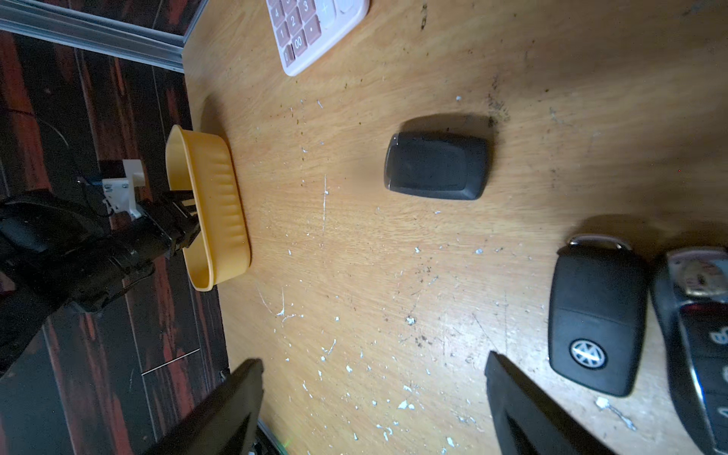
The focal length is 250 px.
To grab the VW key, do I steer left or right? Right.
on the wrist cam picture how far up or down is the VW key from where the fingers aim Up by 0.1 cm.
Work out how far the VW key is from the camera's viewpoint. Roughly 11.3 cm.
